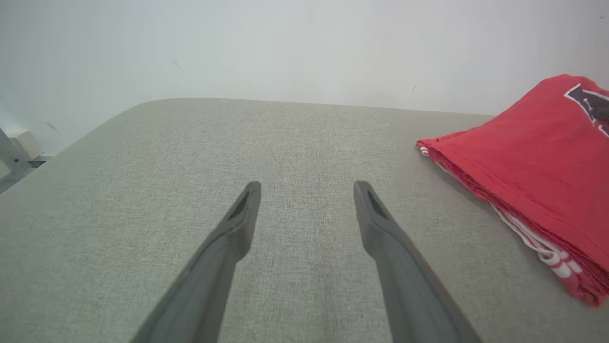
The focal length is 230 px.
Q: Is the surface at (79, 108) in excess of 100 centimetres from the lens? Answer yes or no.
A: no
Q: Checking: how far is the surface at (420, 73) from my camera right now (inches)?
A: The depth is 22.0 inches.
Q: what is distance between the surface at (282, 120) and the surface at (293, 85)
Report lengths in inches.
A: I get 11.3 inches.
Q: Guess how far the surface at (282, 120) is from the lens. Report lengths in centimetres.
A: Somewhere near 34.4 centimetres.
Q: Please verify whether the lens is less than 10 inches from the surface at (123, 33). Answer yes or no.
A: no
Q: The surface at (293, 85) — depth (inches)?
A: It's roughly 23.1 inches from the lens.
